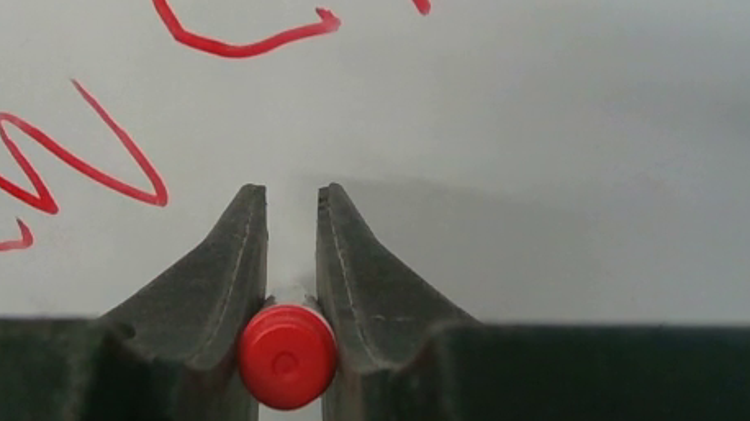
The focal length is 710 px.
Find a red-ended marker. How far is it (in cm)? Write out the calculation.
Pixel: (287, 351)
Edge pixels: (287, 303), (287, 408)
Size in pixels = 408 - 303 = 105 px
Physical size ≈ 1.2 cm
Depth = focal length × physical size / size in pixels = 710 × 1.2 / 105 = 8.1 cm
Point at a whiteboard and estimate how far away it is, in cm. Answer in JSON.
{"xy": [664, 135], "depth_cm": 17.8}
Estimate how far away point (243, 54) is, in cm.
16.9
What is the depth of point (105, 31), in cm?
16.6
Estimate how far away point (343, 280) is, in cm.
9.4
